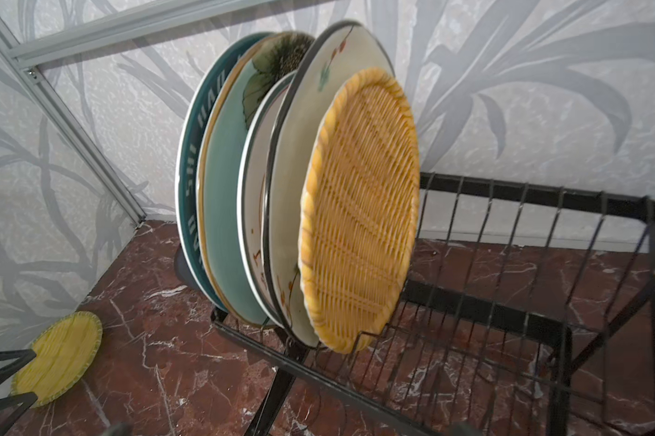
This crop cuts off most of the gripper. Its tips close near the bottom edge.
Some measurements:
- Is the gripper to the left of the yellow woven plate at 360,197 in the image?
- yes
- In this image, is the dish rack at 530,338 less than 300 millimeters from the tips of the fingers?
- no
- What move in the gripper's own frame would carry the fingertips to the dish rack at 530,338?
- right by 30.7 centimeters; down by 17.2 centimeters; forward by 23.9 centimeters
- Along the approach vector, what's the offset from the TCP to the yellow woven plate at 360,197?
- approx. 16.1 centimeters
